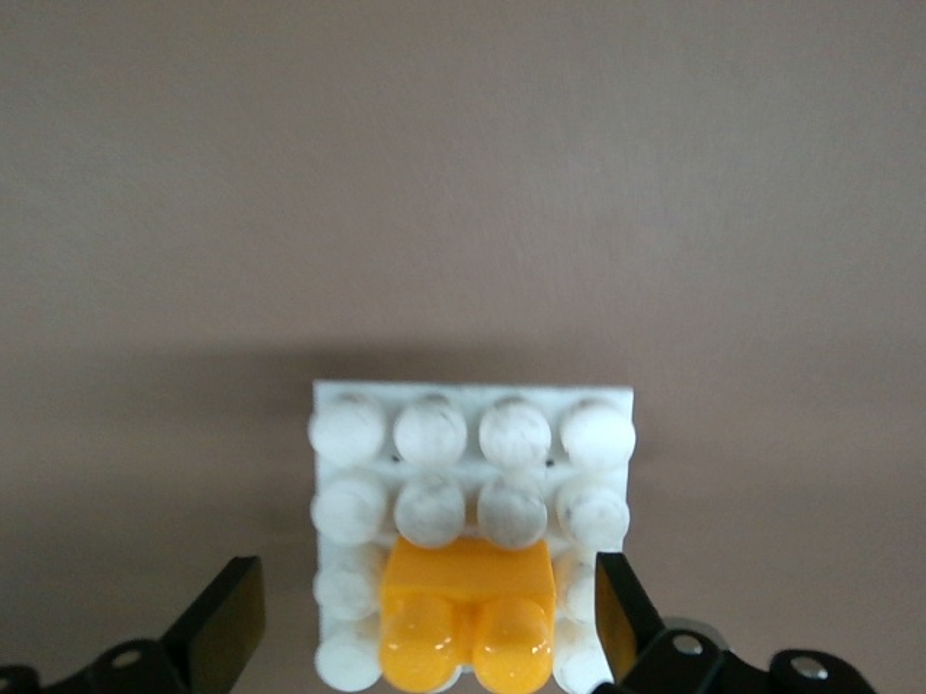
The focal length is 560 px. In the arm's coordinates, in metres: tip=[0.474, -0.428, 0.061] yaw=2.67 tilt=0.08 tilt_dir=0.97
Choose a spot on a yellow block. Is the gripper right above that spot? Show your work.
Yellow block: at (466, 613)
Where the gripper would land: (440, 503)
Offset right in the picture ≈ 0.009 m
Offset up in the picture ≈ -0.024 m
Picture right, in the arm's axes = (cos(yaw), sin(yaw)) = (cos(2.67), sin(2.67)) = (-0.891, 0.454)
Picture up, in the arm's axes = (-sin(yaw), cos(yaw)) = (-0.454, -0.891)
Move = offset right · picture right + offset up · picture up = 0.009 · (-0.891, 0.454) + (-0.024) · (-0.454, -0.891) = (0.003, 0.025) m
New position = tip + move = (0.474, -0.428) + (0.003, 0.025) = (0.477, -0.403) m
Distance to move = √(0.003² + 0.025²) = 0.025 m
Lined up (within 0.02 m)? 0.025 ≥ 0.02, so no
